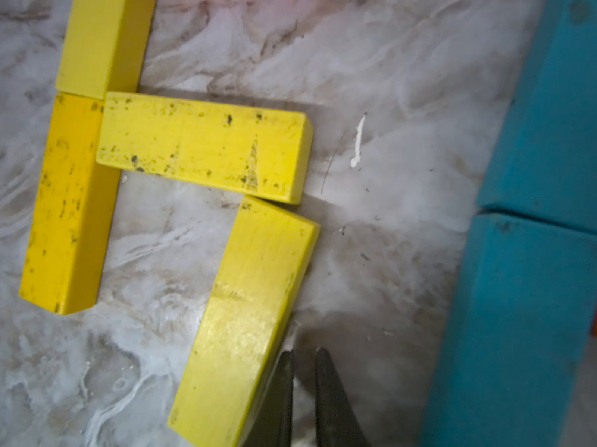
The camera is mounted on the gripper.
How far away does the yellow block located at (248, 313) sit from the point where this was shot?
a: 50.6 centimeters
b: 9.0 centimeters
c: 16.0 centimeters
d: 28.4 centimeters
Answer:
b: 9.0 centimeters
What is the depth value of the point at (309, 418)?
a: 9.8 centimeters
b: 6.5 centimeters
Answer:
a: 9.8 centimeters
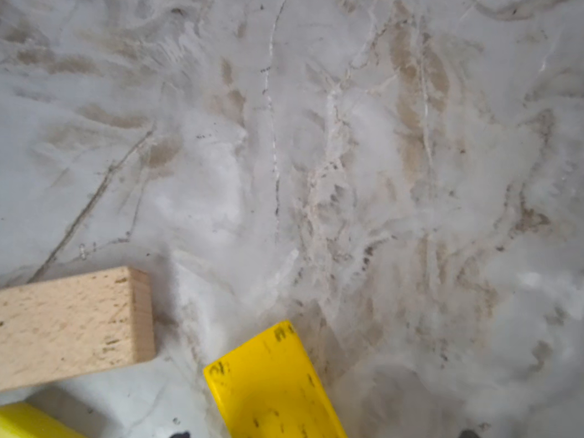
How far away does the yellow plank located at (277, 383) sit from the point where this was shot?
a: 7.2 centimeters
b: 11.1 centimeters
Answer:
b: 11.1 centimeters
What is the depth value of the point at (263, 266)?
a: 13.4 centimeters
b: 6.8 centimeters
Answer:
a: 13.4 centimeters
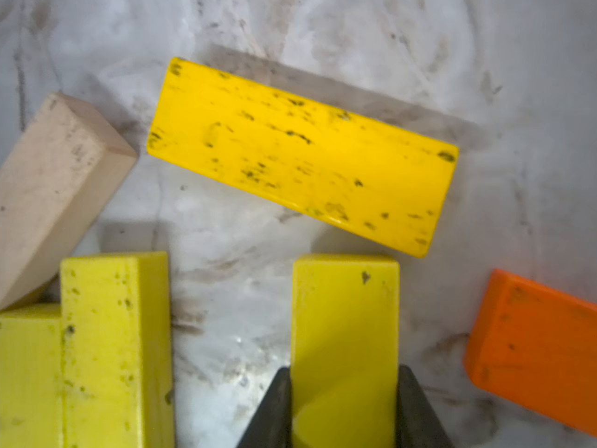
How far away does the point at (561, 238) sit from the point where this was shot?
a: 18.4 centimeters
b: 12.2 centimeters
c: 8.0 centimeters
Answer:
c: 8.0 centimeters
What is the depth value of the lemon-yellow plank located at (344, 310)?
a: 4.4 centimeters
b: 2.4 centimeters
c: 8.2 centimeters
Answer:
c: 8.2 centimeters
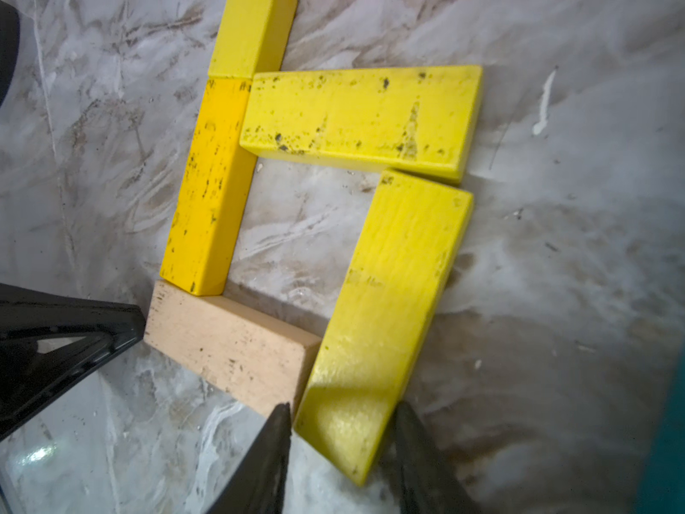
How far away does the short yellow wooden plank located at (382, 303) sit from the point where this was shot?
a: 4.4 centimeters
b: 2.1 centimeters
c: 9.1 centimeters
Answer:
c: 9.1 centimeters
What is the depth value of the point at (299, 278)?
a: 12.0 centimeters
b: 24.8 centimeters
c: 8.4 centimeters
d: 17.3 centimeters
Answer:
a: 12.0 centimeters
